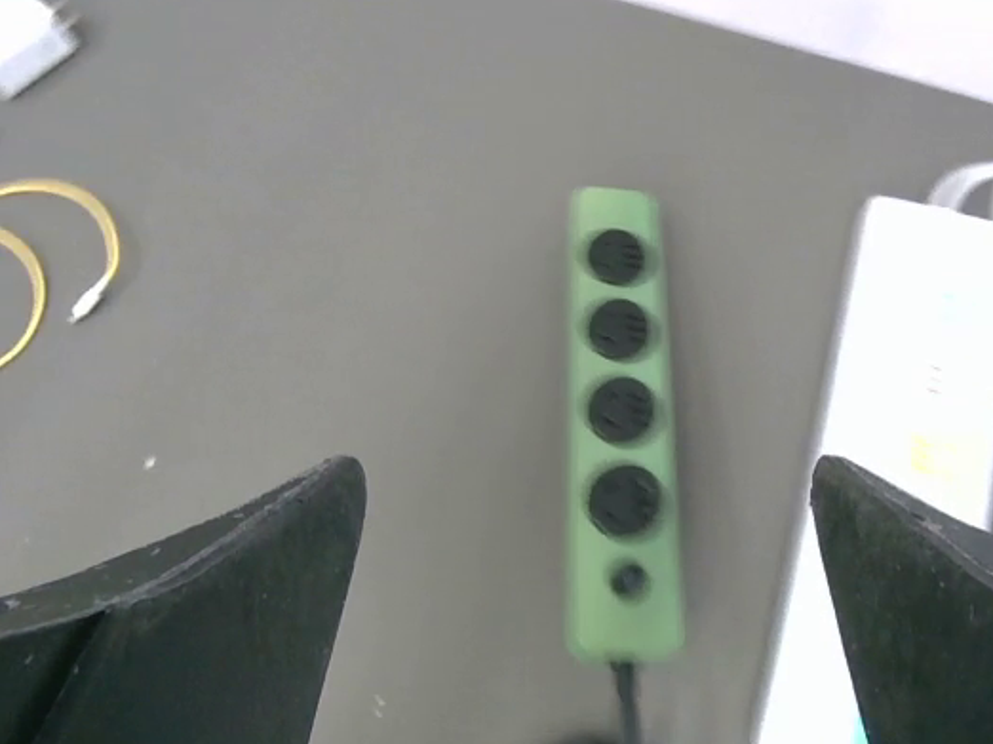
how wide the green socket strip seen at 626,577 is, in mm? No need to be exact.
Roughly 50 millimeters
how far apart the white power strip seen at 917,387 and the green socket strip seen at 626,577
In mm, please. No need to be exact.
Roughly 181 millimeters
Could you estimate how far the green socket strip seen at 626,577 is from the camera, in mm? No need to be exact.
Roughly 323 millimeters
